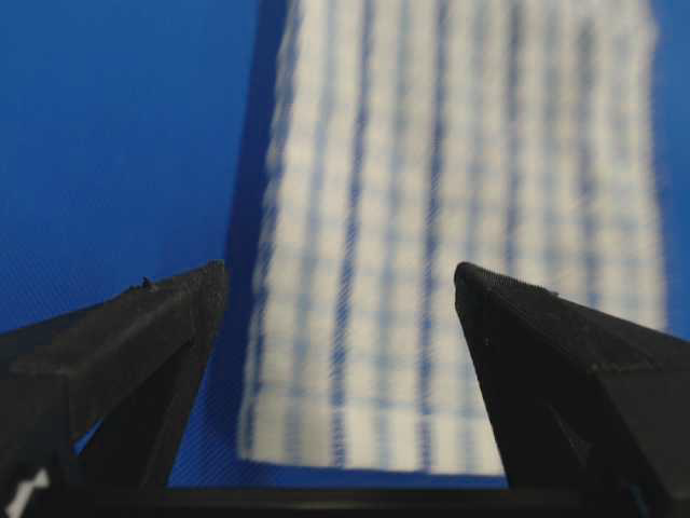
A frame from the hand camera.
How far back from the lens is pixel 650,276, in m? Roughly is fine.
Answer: 0.23 meters
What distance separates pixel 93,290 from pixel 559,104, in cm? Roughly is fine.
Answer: 16 centimeters
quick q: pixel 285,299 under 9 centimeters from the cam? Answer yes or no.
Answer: No
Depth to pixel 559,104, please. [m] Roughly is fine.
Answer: 0.23 meters
